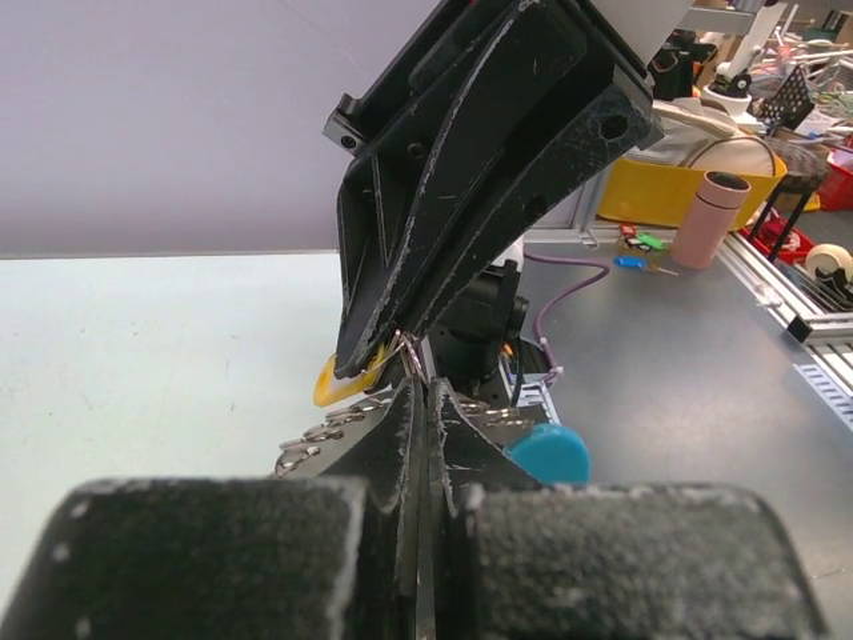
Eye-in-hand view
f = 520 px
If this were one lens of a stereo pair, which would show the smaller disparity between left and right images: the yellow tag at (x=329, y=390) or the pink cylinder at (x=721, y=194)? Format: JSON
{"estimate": "the pink cylinder"}

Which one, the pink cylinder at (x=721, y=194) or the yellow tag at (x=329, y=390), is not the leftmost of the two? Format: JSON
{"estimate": "the pink cylinder"}

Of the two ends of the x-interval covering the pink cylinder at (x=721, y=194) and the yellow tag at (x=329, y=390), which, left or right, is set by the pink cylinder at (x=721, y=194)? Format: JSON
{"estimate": "right"}

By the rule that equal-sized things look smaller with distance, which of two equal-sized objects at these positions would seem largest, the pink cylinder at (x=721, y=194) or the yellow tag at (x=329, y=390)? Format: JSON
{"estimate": "the yellow tag"}

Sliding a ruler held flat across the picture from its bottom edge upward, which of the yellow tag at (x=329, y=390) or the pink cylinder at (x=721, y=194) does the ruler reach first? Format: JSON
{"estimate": "the yellow tag"}

